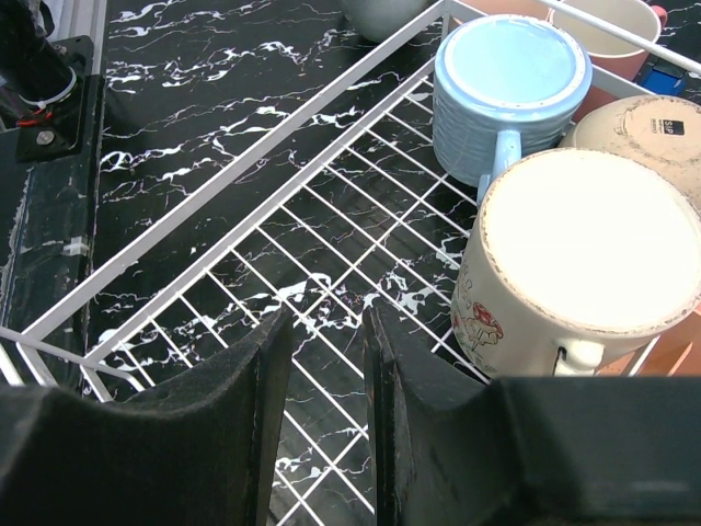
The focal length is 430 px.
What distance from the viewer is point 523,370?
0.23 meters

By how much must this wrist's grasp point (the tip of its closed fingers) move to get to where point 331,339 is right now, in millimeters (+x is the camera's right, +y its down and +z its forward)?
(-8, 41, 196)

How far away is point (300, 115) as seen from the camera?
312mm

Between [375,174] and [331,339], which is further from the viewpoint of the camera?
[375,174]

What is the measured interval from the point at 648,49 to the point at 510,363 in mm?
213

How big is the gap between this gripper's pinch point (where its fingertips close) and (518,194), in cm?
11.7

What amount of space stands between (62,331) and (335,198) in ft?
0.88

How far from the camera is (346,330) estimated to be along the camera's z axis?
0.35m

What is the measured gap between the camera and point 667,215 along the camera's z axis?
0.629ft

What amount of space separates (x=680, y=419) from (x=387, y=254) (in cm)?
34.4

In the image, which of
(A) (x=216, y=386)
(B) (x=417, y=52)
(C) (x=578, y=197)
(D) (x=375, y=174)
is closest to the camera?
(A) (x=216, y=386)

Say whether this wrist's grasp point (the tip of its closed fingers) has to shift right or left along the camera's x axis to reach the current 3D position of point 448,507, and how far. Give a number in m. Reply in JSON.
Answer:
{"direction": "right", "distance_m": 0.021}

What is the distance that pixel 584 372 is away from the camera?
0.18 meters

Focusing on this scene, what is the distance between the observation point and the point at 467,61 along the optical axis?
28.6 centimetres

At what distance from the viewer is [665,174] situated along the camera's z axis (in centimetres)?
23.2

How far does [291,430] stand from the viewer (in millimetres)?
317

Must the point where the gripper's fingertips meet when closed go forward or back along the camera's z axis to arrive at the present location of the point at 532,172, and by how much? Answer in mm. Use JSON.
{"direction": "forward", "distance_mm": 62}

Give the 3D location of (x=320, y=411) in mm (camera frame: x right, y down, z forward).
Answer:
(-23, 108, 321)

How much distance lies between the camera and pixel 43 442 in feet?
0.11

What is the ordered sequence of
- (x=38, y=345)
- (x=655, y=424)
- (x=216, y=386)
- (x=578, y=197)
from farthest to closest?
(x=38, y=345) → (x=578, y=197) → (x=216, y=386) → (x=655, y=424)

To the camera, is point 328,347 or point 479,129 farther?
point 328,347

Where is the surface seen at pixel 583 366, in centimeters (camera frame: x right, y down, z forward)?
(9.7, 4.2, 18.0)

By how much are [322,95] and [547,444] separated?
320 millimetres

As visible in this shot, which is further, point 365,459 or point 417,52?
point 417,52

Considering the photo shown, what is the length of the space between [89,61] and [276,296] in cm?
41.7

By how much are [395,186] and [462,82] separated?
0.14 m

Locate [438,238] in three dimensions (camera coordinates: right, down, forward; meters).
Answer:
(0.076, -0.025, 0.377)
